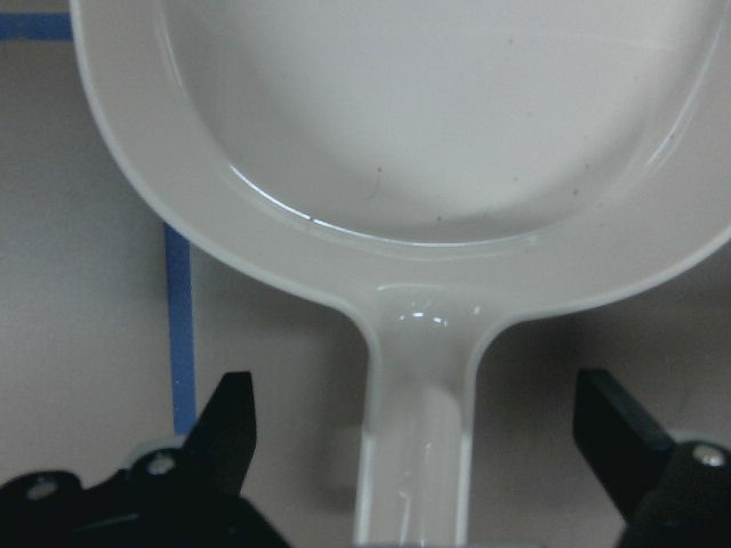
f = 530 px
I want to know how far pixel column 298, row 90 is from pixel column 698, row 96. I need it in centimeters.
~13.6 centimeters
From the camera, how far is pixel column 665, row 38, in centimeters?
I'd say 17.8 centimeters.
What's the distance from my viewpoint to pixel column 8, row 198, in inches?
Looks like 8.2 inches.
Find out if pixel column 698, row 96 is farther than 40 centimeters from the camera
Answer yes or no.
No
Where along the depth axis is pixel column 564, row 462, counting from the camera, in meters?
Around 0.215 meters.
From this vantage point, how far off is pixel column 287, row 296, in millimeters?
That's 209 millimeters.
